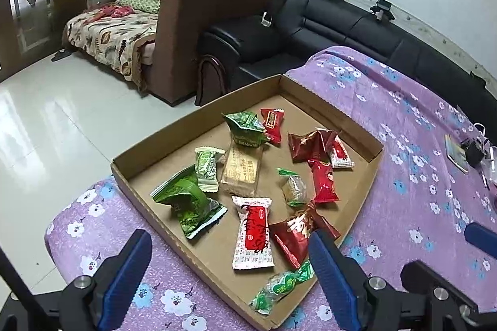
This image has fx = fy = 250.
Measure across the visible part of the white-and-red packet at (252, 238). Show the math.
True size: about 6.6 cm
Edge pixels: (252, 198), (253, 268)
Size in the image = sqrt((253 - 252)^2 + (268 - 198)^2) = 70 px
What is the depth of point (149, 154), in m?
0.248
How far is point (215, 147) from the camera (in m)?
0.292
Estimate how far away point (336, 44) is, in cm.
126.7
